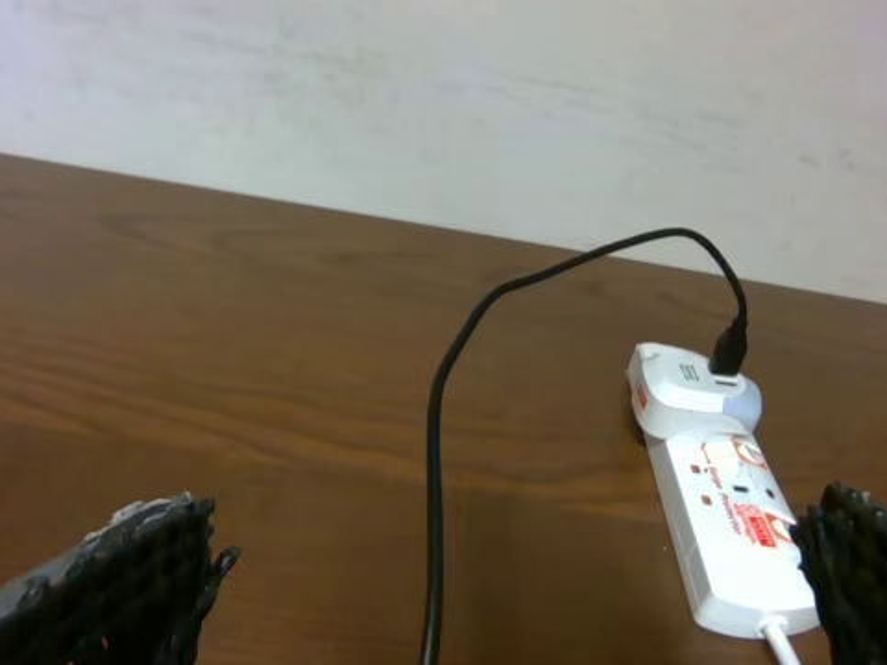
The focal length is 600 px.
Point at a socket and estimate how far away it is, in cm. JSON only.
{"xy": [736, 527], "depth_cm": 29.4}
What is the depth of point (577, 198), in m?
0.600
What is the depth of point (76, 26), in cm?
53.4
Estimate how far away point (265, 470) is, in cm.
30.7
